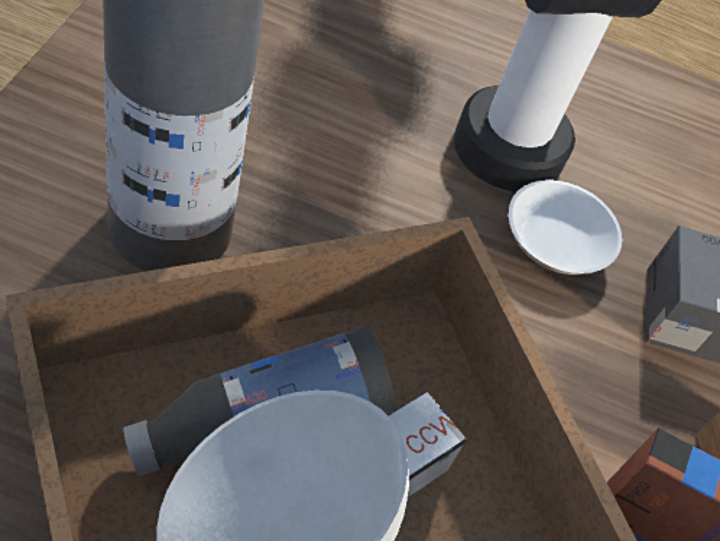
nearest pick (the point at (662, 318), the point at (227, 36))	point at (227, 36)
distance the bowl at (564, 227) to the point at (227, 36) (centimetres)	35
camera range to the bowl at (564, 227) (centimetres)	77
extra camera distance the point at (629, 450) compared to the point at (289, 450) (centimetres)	12
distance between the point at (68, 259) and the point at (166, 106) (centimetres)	17
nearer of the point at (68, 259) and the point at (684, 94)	point at (68, 259)
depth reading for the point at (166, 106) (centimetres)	55
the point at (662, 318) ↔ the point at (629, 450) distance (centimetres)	10
